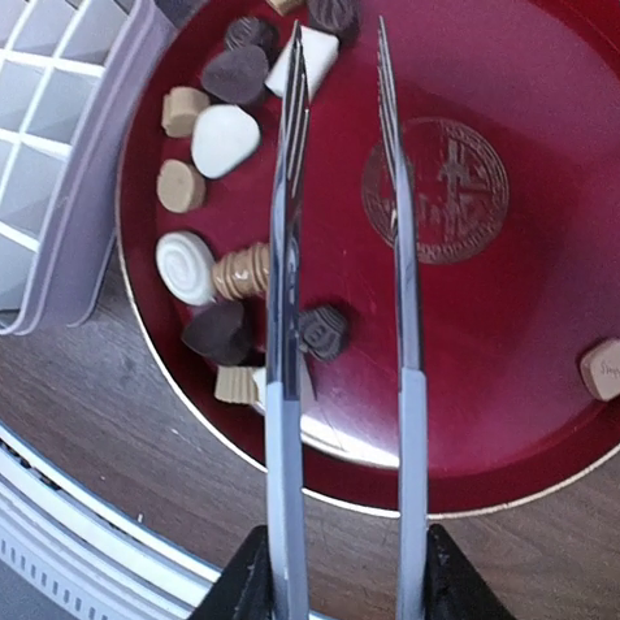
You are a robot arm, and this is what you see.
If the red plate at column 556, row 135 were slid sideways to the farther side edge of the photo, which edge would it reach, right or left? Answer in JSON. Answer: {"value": "left"}
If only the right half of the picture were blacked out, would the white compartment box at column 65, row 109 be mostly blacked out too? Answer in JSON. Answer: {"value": "no"}
